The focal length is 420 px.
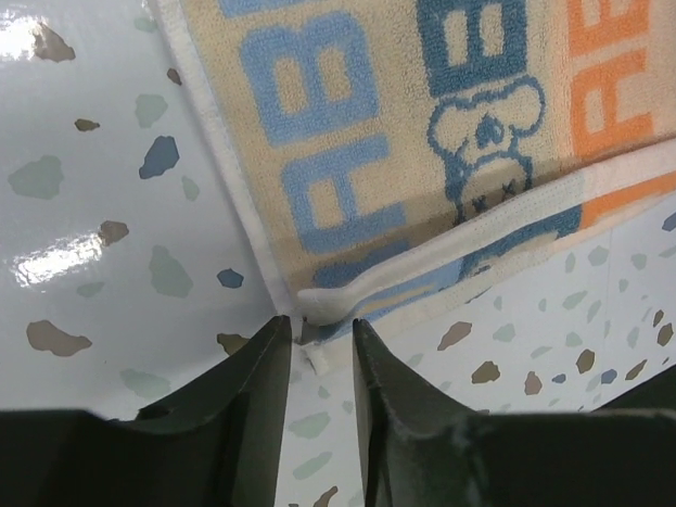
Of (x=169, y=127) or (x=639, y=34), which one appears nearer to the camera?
(x=169, y=127)

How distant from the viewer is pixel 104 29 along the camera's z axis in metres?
0.119

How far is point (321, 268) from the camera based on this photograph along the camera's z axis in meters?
0.161

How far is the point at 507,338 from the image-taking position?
22.4cm

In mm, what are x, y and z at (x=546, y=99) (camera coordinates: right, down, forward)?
(83, -62, 167)

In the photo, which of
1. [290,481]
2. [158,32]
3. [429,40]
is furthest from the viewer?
[290,481]

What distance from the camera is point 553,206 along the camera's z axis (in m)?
0.171

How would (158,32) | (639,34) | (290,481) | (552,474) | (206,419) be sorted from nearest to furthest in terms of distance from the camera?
(552,474) → (206,419) → (158,32) → (639,34) → (290,481)

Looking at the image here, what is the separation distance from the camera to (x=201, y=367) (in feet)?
0.550

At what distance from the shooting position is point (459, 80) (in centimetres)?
15.3

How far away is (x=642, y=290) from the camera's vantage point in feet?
0.823

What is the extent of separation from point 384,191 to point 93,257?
103 mm

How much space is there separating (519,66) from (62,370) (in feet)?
0.657

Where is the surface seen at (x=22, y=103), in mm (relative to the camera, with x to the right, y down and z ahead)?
(-88, -42, 119)

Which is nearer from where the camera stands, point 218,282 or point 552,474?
point 552,474

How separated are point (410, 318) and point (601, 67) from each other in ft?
0.433

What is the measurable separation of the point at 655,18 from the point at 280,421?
21.2 cm

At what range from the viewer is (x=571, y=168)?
182mm

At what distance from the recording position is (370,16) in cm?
13.8

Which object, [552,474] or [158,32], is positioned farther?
[158,32]

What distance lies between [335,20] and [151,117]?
66 millimetres

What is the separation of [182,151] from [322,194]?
0.049 m

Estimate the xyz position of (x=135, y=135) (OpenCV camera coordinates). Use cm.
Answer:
(-6.3, -3.7, 13.1)
